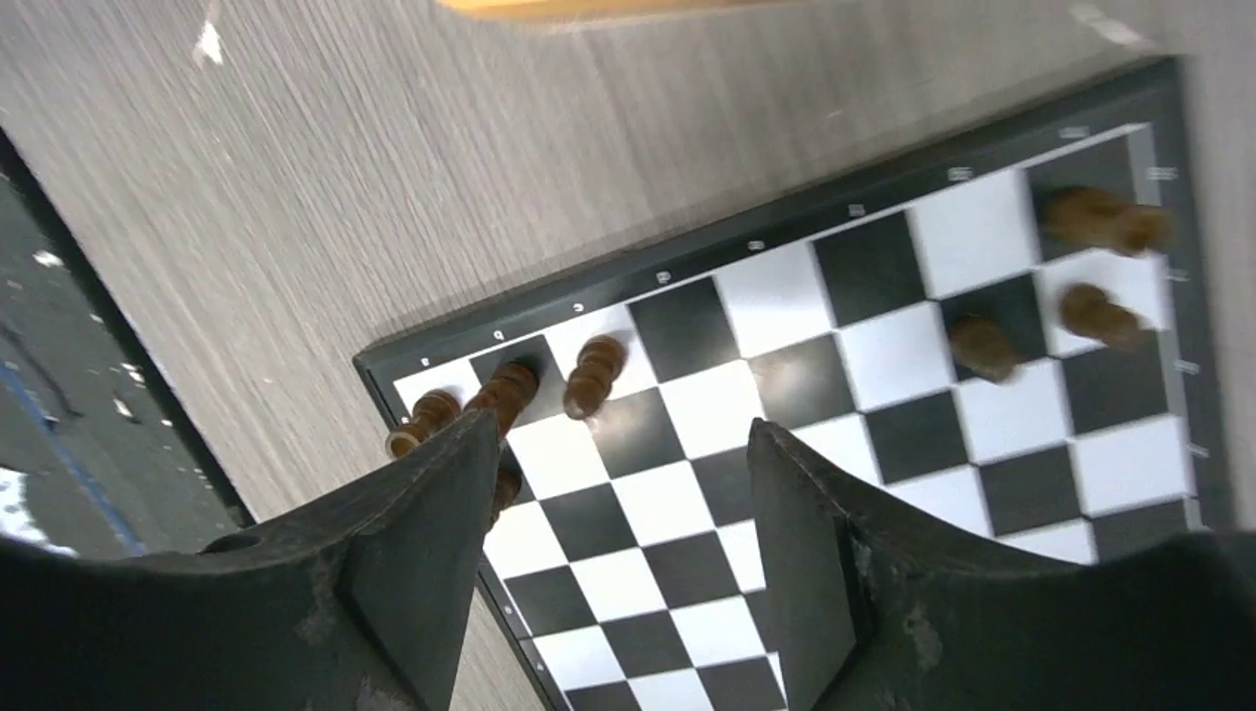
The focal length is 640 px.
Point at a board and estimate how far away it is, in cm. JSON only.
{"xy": [778, 314], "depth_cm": 21.4}
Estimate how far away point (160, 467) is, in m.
0.30
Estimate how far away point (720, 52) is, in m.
0.20
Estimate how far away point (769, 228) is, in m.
0.20
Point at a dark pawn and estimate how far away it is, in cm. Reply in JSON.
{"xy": [982, 351], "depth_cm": 19.1}
